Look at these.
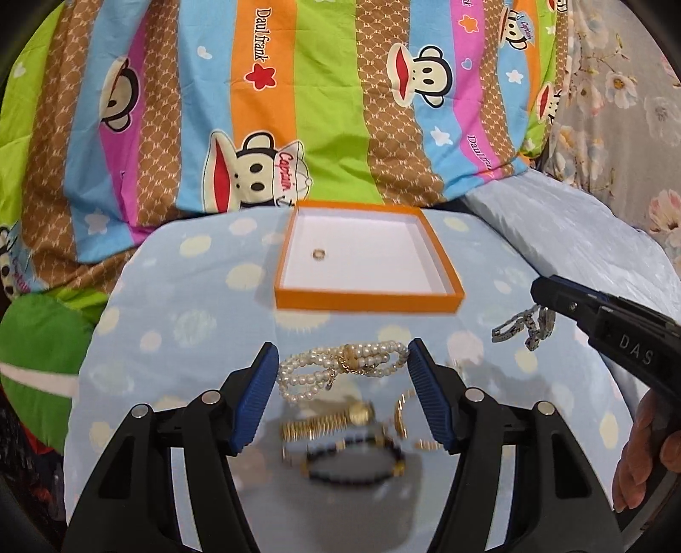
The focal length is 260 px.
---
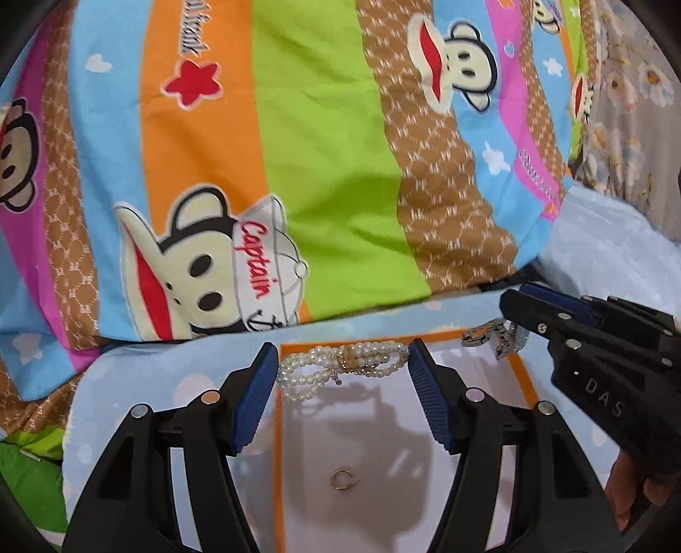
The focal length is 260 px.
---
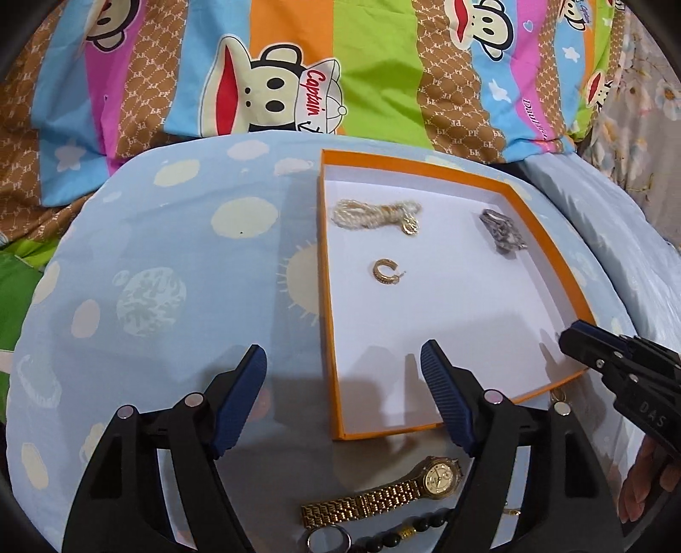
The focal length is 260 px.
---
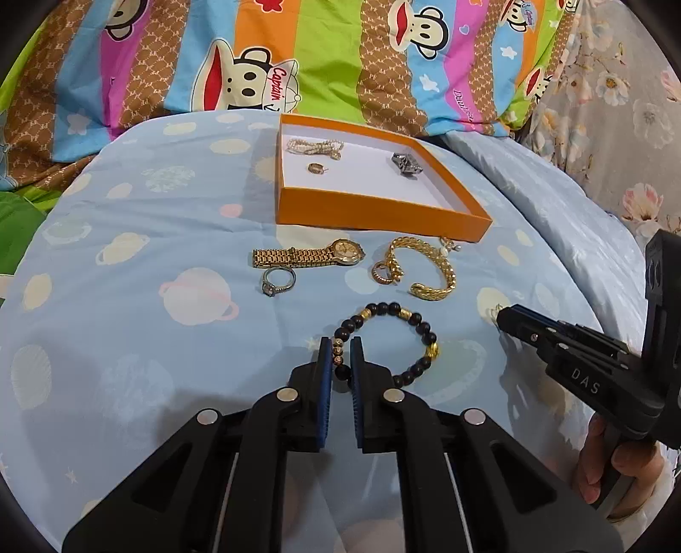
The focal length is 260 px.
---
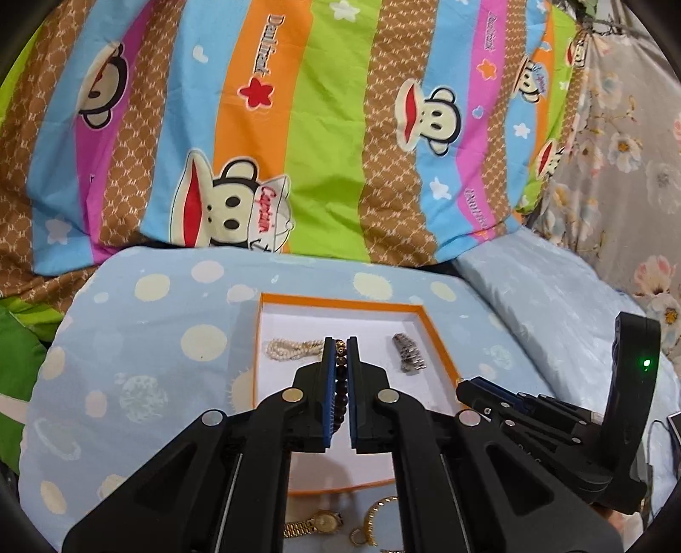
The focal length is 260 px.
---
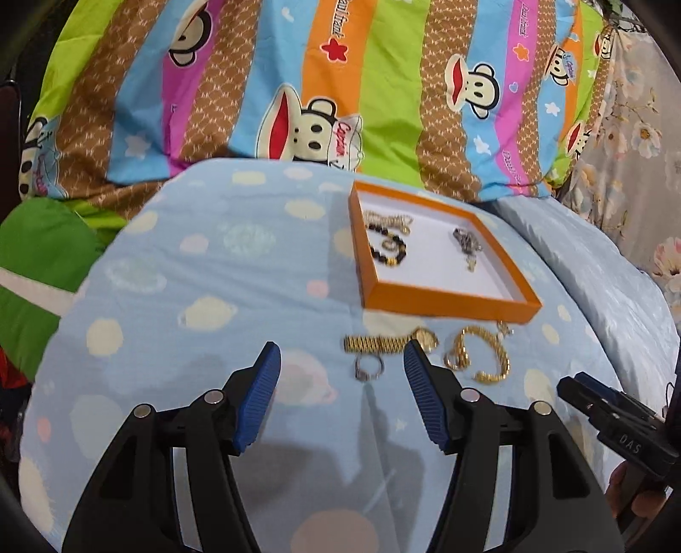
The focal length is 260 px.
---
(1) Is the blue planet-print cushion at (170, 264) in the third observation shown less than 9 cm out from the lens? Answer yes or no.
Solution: No.
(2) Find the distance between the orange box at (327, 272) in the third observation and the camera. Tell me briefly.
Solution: About 13.3 cm.
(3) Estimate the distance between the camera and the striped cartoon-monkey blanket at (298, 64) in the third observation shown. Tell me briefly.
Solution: I'd say 29.0 cm.
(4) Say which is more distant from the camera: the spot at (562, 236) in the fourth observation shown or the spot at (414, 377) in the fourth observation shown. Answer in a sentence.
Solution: The more distant is the spot at (562, 236) in the fourth observation shown.
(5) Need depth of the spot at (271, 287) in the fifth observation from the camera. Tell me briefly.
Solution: Depth: 33.9 cm.
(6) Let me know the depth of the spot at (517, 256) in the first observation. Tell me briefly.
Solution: Around 40.0 cm.
